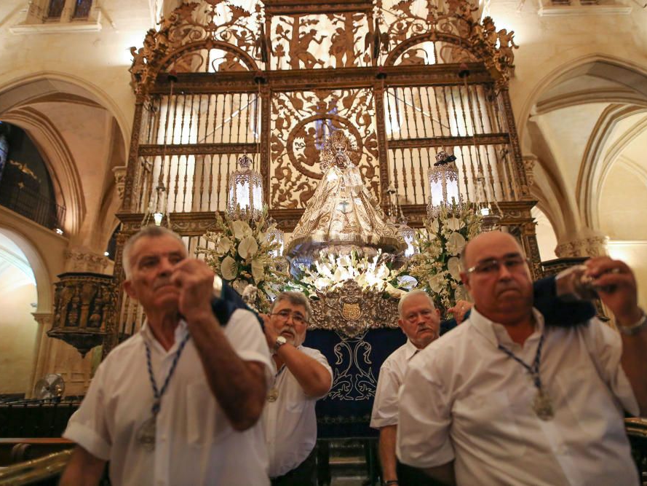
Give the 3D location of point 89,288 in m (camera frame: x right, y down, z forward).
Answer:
(-3.05, 0.60, 5.49)

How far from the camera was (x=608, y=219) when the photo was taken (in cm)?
1343

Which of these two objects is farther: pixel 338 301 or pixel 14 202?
pixel 14 202

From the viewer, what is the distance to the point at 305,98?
274 inches

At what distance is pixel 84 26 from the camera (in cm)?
811

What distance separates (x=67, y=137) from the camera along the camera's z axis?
40.1 ft

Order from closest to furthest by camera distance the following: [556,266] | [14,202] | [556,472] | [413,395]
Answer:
[556,472] → [413,395] → [556,266] → [14,202]

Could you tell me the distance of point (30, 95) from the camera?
8153 mm

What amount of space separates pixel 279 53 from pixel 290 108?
965 mm

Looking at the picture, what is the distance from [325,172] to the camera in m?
4.70

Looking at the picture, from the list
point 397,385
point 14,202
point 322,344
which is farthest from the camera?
point 14,202

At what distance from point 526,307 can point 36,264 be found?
44.0 feet

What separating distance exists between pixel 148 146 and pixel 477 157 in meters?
5.05

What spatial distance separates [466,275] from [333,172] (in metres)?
3.42

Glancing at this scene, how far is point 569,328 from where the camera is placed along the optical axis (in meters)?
1.18

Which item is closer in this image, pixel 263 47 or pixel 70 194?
pixel 263 47

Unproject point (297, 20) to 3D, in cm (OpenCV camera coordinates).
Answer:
(-47, -398, 745)

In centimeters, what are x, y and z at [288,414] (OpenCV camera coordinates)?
(-16, 80, 196)

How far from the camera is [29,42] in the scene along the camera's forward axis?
812 cm

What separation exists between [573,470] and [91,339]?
584cm

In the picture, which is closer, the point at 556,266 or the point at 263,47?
the point at 556,266

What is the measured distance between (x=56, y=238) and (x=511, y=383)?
13.9 m

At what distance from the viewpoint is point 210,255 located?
317cm
